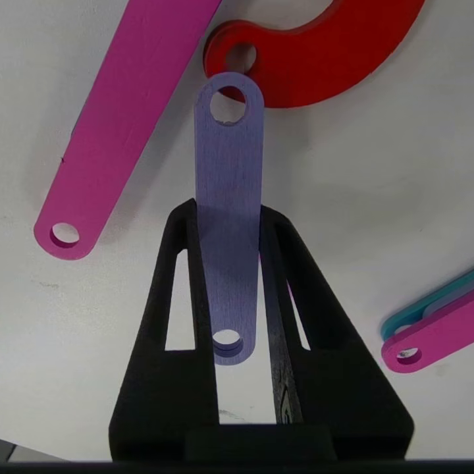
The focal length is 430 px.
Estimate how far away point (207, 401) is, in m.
0.07
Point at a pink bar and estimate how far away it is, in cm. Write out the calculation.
Position in the image: (123, 118)
Edge pixels: (86, 102), (150, 135)
Span in pixels = √((150 - 86)² + (135 - 102)²) = 72 px
Real span ≈ 2.0 cm
Depth = focal length × real span / span in pixels = 430 × 2.0 / 72 = 11.9 cm
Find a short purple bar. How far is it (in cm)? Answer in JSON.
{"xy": [229, 197], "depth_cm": 11.5}
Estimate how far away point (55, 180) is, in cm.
12.8
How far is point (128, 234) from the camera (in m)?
0.15
